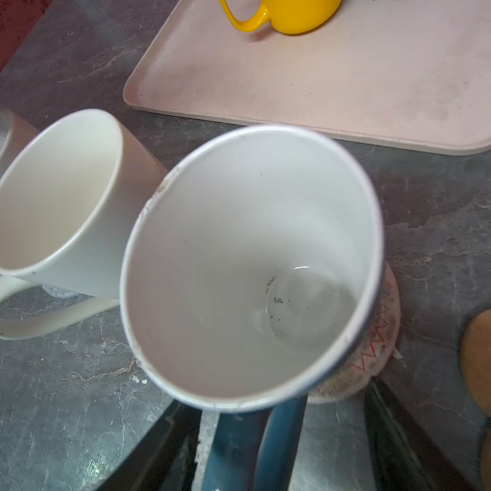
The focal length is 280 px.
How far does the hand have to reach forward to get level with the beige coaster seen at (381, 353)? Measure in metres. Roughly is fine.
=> 0.05 metres more.
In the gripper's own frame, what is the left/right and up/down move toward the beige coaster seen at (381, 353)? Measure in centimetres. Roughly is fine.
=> Move 6 centimetres to the right and 3 centimetres down.
